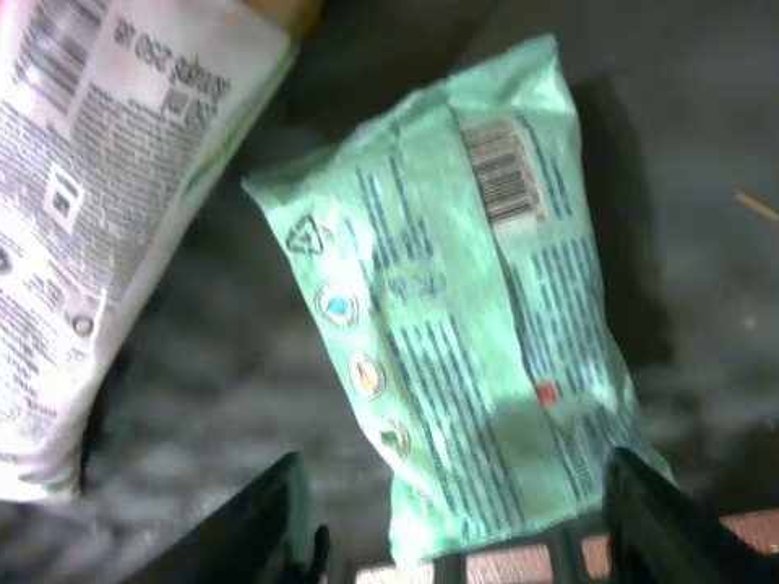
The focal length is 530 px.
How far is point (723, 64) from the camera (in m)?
0.138
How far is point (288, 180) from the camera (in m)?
0.124
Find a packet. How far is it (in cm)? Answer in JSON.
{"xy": [111, 94], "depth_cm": 10.0}
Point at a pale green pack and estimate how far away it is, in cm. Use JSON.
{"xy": [429, 218], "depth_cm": 11.8}
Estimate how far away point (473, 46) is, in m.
0.137
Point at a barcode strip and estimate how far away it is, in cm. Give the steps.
Pixel: (503, 177)
Opposite edges: (487, 124), (516, 217)
Size in the image = √((516 − 487)² + (217 − 124)²) = 97 px
Real size ≈ 2.2 cm
Distance from the camera = focal length × real size ÷ size in the image = 530 × 2.2 ÷ 97 = 12.0 cm
